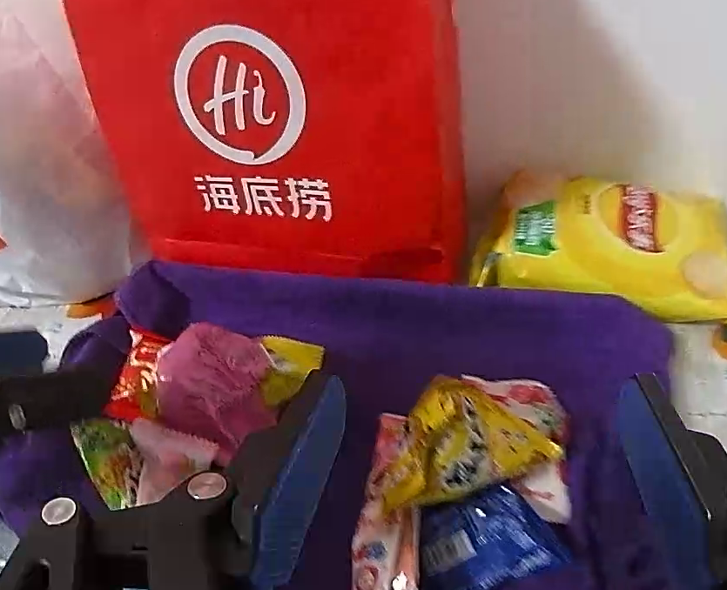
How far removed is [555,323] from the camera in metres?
0.30

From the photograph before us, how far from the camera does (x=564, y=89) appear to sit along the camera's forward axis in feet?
1.10

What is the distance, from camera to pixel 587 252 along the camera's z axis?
31.3cm

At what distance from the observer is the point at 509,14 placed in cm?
31.1

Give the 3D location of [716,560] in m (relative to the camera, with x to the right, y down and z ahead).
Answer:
(0.047, 0.040, 0.058)

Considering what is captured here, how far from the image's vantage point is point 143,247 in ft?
1.35

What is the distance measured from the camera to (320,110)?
267mm

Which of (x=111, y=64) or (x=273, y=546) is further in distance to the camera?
(x=111, y=64)

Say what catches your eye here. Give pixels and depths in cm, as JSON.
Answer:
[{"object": "pink strip", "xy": [386, 539], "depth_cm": 21.3}, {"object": "red paper bag", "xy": [272, 86], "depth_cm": 26.5}, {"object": "purple towel", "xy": [455, 323], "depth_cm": 31.8}, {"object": "yellow chip bag", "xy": [619, 244], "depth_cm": 31.3}, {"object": "yellow packet", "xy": [463, 443], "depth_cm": 19.9}, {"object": "blue packet", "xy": [485, 539], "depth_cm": 21.6}]

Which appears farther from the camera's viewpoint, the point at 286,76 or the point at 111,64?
the point at 111,64

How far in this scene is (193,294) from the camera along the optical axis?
374mm

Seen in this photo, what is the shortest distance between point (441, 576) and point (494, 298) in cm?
16.4

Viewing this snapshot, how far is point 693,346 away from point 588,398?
9.5cm

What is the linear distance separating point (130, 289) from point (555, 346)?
11.20 inches

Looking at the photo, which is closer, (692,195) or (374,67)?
(374,67)

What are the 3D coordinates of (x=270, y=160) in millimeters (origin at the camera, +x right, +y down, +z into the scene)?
(-55, -75, 299)

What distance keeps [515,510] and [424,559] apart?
48mm

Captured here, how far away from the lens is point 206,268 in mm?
365
